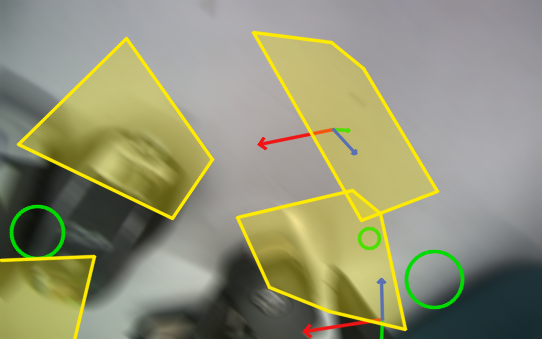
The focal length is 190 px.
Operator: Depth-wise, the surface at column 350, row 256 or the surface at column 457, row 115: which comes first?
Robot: the surface at column 457, row 115
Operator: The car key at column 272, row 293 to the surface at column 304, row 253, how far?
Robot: 2.4 centimeters
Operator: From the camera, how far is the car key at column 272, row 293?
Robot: 7.4 centimeters
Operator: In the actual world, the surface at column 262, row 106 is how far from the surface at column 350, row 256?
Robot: 8.0 centimeters
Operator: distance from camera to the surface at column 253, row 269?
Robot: 7.1 centimeters
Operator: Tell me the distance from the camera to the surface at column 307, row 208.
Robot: 8.0 centimeters
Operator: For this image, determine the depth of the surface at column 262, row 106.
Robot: 6.0 centimeters
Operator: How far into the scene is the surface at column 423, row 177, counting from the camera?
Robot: 7.8 centimeters
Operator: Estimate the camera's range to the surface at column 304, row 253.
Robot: 9.1 centimeters
